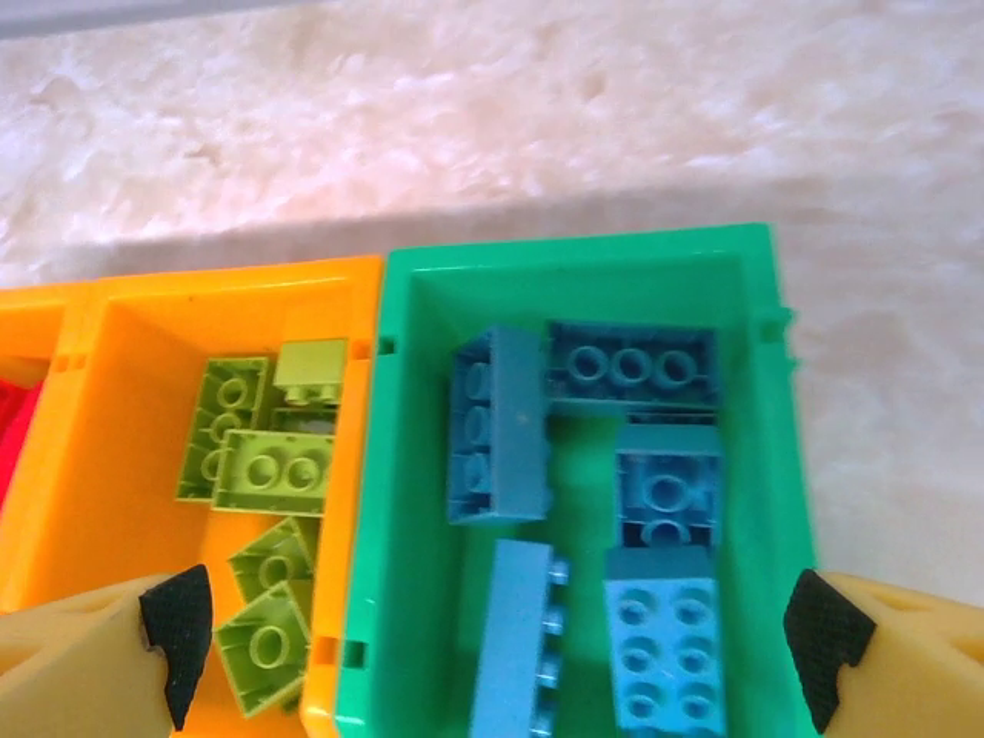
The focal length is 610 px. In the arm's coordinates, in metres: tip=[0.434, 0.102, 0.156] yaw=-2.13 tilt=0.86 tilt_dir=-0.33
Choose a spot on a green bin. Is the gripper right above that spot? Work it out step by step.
Green bin: pixel (569, 265)
Spot straight below the gripper: (591, 610)
Error right in the picture ≈ 0.008 m, ignoring height (the point only appears left of the landing spot because of the viewpoint)
Error up in the picture ≈ 0.098 m
Picture right, in the arm's axes = (cos(yaw), sin(yaw)) = (cos(-2.13), sin(-2.13)) = (-0.531, -0.848)
Picture up, in the arm's axes = (-sin(yaw), cos(yaw)) = (0.848, -0.531)
Move = error right × picture right + error up × picture up = 0.008 × (-0.531, -0.848) + 0.098 × (0.848, -0.531) = (0.079, -0.059) m
Target = tip + move = (0.434, 0.102) + (0.079, -0.059) = (0.513, 0.043) m
Length of the move = √(0.079² + (-0.059)²) = 0.099 m
Lined up (within 0.02 m)? 0.099 ≥ 0.02, so no
